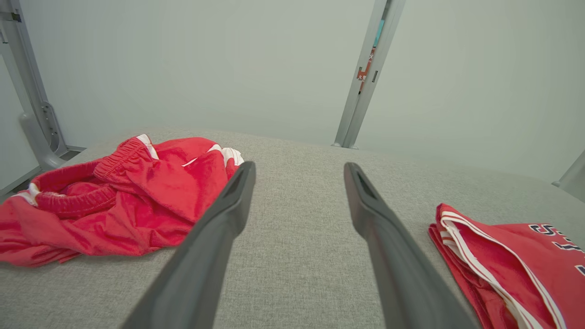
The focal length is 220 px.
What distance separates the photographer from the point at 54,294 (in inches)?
6.41

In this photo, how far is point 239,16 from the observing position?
0.597m

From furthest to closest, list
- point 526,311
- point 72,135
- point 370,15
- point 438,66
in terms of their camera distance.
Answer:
1. point 72,135
2. point 438,66
3. point 370,15
4. point 526,311

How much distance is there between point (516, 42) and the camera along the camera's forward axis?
24.93 inches

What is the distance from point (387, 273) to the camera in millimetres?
63

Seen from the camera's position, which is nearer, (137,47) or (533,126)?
(137,47)

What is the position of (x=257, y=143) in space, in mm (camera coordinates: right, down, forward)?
(-66, -26, 424)

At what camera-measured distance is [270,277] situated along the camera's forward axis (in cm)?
20.3

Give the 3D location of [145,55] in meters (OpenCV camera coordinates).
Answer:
(-0.432, -0.298, 0.640)

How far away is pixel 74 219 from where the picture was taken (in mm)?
201

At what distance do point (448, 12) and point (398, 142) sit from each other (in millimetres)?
407

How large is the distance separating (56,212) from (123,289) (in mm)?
97

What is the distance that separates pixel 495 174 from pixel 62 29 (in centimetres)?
120.2

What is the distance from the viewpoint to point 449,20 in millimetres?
608

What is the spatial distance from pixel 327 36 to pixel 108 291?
0.685 metres

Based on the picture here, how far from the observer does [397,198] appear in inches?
13.16

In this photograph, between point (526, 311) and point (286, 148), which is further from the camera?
point (286, 148)

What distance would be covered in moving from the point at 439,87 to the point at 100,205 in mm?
865

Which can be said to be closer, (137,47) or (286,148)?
(286,148)

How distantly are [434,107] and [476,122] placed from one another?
0.585 feet

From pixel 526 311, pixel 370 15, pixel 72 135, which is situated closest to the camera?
pixel 526 311

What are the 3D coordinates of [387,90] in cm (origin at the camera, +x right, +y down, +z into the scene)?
(30.2, -21.4, 70.5)

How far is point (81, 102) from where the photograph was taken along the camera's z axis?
70.3 cm
